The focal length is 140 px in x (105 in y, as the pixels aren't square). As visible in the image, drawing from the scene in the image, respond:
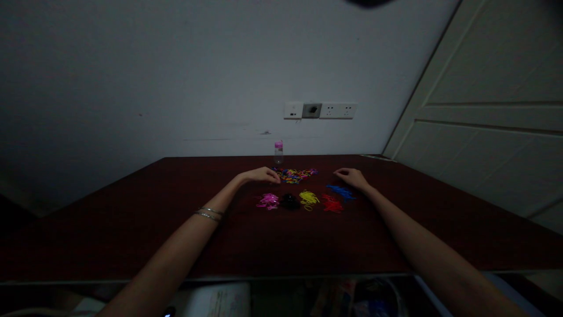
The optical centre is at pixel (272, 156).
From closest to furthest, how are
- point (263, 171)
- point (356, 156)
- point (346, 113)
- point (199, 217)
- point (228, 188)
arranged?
point (199, 217)
point (228, 188)
point (263, 171)
point (346, 113)
point (356, 156)

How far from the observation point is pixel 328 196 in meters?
0.409

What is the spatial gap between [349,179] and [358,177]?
2.6 centimetres

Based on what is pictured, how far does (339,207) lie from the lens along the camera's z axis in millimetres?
365

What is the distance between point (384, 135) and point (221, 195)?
0.860 metres

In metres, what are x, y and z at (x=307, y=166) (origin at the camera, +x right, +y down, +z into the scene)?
(0.211, 0.077, 0.814)

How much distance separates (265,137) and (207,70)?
0.436 m

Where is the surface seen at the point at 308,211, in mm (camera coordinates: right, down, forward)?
(97, 194, 364)

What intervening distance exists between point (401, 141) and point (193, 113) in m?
1.022

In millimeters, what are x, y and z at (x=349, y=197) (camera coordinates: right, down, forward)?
(226, 159, 400)

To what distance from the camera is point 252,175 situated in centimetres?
37.7

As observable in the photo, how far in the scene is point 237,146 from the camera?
2.374 ft

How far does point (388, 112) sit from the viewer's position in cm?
64.8

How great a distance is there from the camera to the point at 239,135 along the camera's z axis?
2.298 feet

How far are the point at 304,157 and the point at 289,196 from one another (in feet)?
1.559

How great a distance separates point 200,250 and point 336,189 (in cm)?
39.9

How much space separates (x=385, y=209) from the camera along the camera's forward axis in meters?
0.317

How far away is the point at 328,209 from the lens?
1.194ft

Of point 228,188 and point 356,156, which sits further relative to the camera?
point 356,156

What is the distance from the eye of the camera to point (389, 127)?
27.17 inches

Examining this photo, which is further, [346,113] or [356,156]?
[356,156]

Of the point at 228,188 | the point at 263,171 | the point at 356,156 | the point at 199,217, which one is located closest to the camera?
the point at 199,217

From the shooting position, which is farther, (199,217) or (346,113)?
(346,113)
